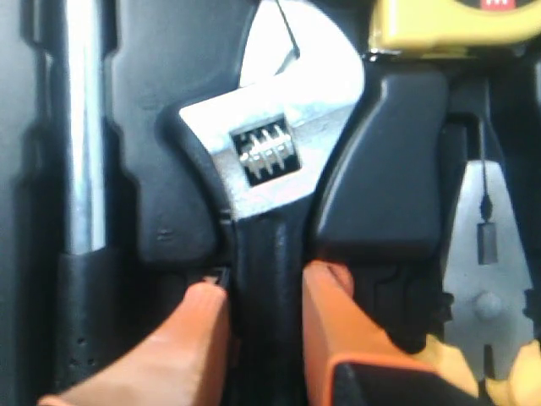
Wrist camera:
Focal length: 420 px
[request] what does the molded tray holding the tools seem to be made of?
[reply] black plastic
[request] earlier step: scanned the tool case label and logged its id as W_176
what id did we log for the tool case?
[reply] the tool case id was logged as W_176.
[request] distance camera point (x=316, y=197)
I need it in metres. Reply in plain English.
[reply] About 0.114 meters.
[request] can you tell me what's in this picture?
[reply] a black tool case seen up close, with a wrench in the middle, pliers on the right, a metal rod-like tool on the left and something yellow at the top, plus orange gripper fingers reaching in.
[request] Guess how far the adjustable wrench at (x=266, y=148) is from the lens. I need it in metres. Reply in plain English.
[reply] I'd say 0.112 meters.
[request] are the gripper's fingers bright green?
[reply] no, they're orange
